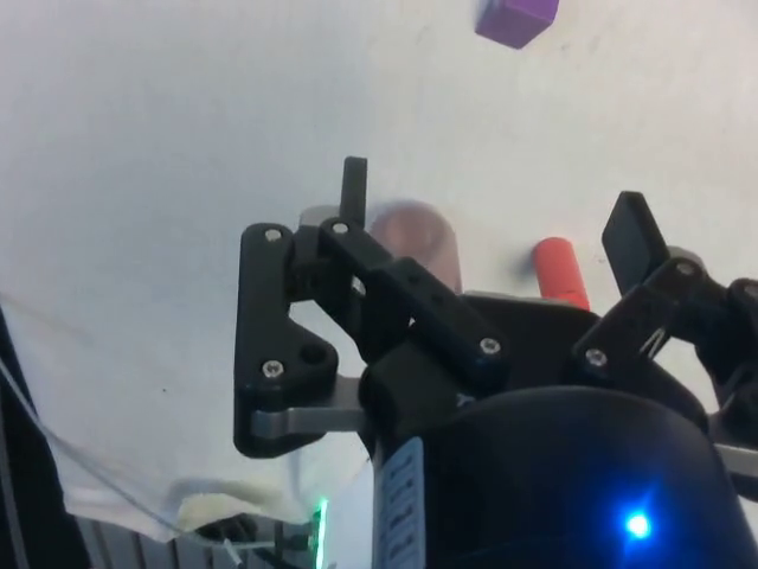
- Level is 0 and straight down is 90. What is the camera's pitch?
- 49 degrees
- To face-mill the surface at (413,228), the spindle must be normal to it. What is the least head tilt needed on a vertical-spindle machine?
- 50 degrees
